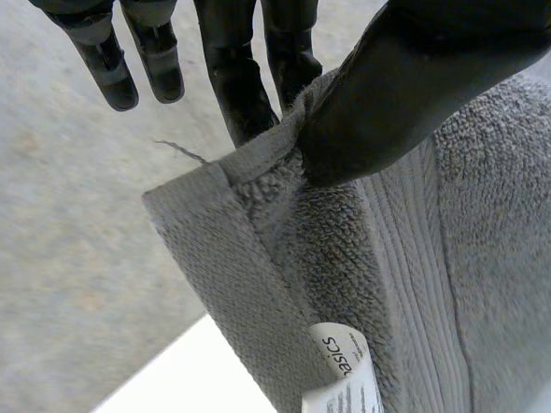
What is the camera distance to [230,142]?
0.753m

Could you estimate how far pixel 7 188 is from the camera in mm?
551

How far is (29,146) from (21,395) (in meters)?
0.377

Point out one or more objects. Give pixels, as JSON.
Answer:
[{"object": "white label", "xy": [343, 378]}]

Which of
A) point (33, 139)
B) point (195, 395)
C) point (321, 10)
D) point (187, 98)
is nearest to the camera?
point (195, 395)

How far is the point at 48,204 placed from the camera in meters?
0.577

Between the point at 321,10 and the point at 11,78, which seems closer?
the point at 11,78

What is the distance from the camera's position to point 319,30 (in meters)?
0.899

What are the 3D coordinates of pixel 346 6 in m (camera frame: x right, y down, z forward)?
(0.185, -0.527, 0.953)

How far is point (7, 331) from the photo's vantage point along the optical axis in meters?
0.540

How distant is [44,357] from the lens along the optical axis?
56.1 cm

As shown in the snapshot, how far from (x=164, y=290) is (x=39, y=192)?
0.260m

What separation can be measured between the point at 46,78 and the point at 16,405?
0.504m

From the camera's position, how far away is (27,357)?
551mm

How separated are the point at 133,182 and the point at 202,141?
0.512 ft

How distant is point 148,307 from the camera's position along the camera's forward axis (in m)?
0.647

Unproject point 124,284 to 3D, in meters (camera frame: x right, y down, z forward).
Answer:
(-0.259, 0.134, 0.628)

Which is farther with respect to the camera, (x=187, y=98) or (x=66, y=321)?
(x=187, y=98)
